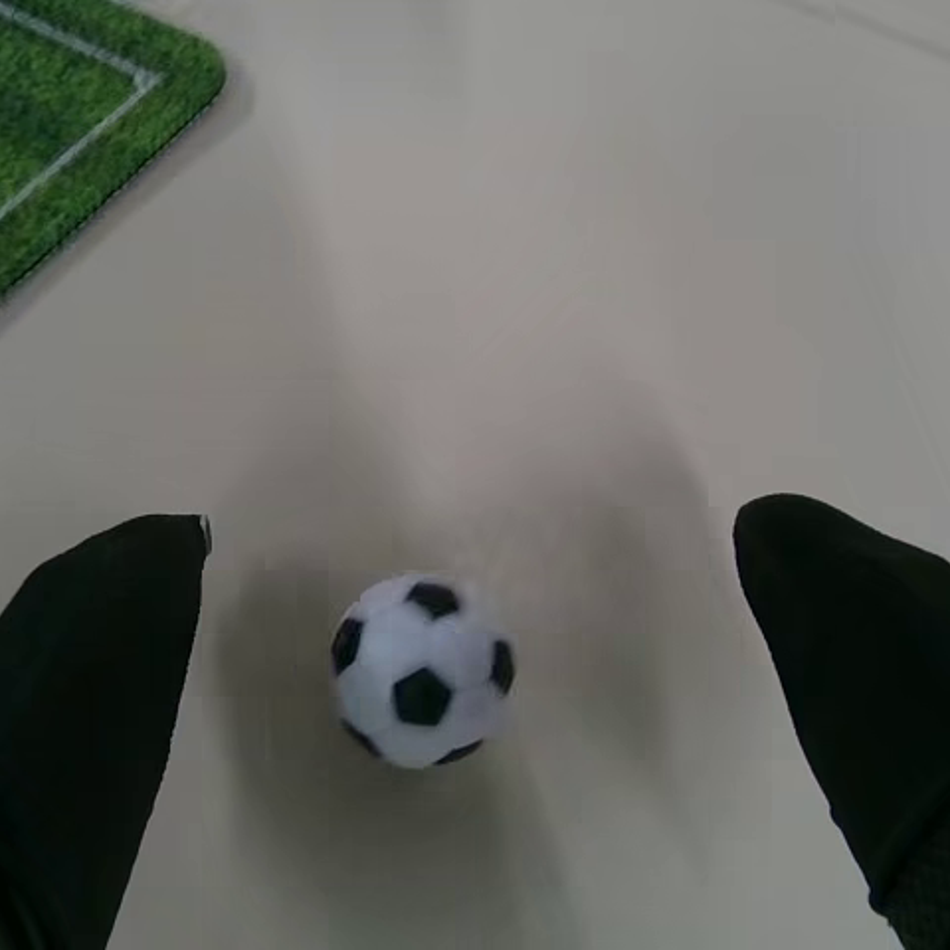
width of the soccer ball located at (422, 673):
2.1 cm
the soccer ball located at (422, 673) distance to camera:
9.2 cm
